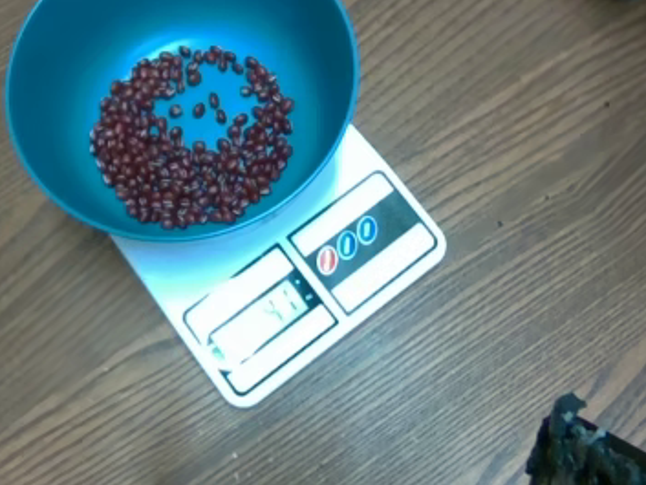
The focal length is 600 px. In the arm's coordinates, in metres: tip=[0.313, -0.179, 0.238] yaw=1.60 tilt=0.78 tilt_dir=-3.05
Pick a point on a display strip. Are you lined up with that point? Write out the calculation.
Display strip: at (262, 319)
Spot straight below the gripper: (283, 432)
Gap right in the image ≈ -0.010 m
Gap up in the image ≈ 0.059 m
Image right, in the arm's axes = (cos(yaw), sin(yaw)) = (cos(1.60), sin(1.60)) = (-0.029, 1.000)
Image up, in the arm's axes = (-sin(yaw), cos(yaw)) = (-1.000, -0.029)
Move = gap right × image right + gap up × image up = -0.010 × (-0.029, 1.000) + 0.059 × (-1.000, -0.029) = (-0.059, -0.012) m
New position = tip + move = (0.313, -0.179) + (-0.059, -0.012) = (0.254, -0.191) m
Distance to move = √((-0.059)² + (-0.012)²) = 0.060 m
Lined up (within 0.02 m)? 0.060 ≥ 0.02, so no
